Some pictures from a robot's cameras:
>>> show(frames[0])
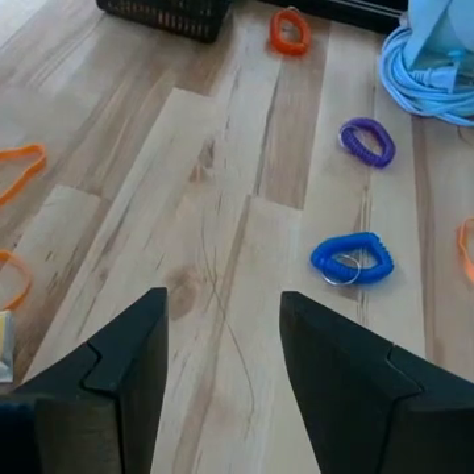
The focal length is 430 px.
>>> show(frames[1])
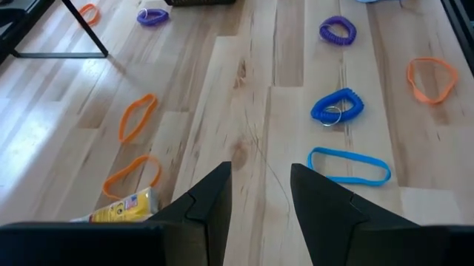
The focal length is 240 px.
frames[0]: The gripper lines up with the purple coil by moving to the right.
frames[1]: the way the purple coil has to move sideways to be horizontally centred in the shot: left.
